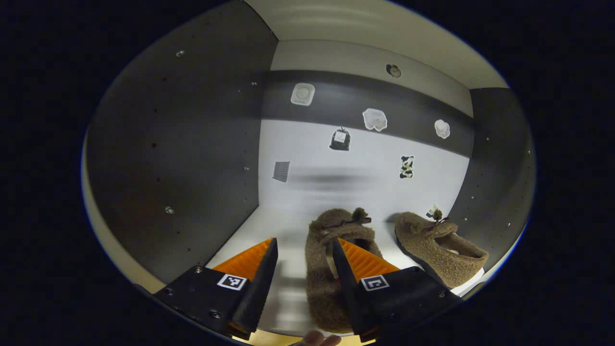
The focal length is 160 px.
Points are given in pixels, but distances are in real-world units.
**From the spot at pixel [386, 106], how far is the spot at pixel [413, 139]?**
8.6 centimetres.

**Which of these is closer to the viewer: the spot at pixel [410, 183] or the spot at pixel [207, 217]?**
The spot at pixel [207, 217].

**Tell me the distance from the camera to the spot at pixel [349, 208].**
30.0 centimetres.

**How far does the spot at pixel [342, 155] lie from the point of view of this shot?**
26.2 centimetres.

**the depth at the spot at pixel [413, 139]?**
23.0 centimetres.

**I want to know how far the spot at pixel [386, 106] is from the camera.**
21.7 centimetres.

